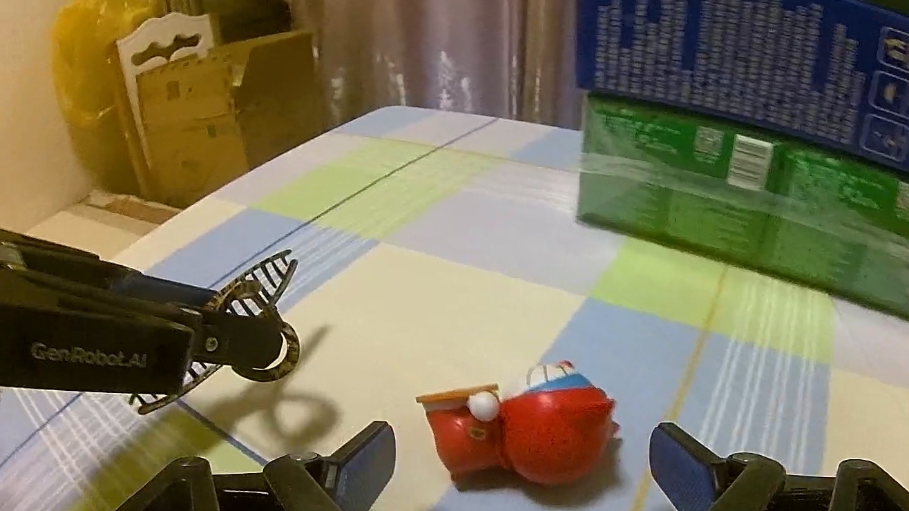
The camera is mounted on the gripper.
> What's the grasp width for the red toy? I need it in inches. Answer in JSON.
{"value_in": 1.4}
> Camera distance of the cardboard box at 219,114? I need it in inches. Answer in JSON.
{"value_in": 34.7}
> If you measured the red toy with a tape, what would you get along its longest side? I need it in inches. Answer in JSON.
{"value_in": 2.6}
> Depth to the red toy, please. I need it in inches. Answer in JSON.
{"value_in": 6.8}
